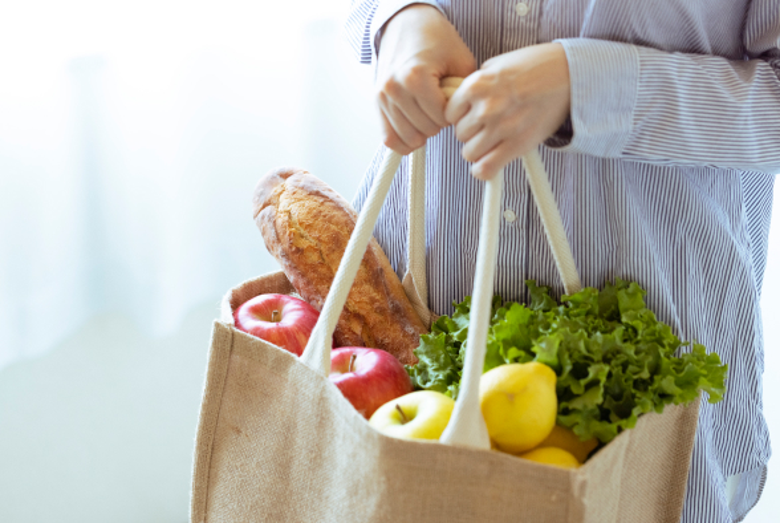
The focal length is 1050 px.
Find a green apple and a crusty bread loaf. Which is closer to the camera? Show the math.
Green apple: at (414, 416), depth ≈ 93.6 cm
Crusty bread loaf: at (320, 254), depth ≈ 113.9 cm
Comparison: 93.6 < 113.9
Closer to the camera: green apple
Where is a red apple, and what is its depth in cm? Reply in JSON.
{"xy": [368, 377], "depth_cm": 100.2}
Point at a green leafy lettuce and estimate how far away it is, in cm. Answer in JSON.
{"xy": [580, 355], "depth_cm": 92.3}
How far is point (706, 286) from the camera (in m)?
1.074
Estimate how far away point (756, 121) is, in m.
0.981
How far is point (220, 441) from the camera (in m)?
1.058
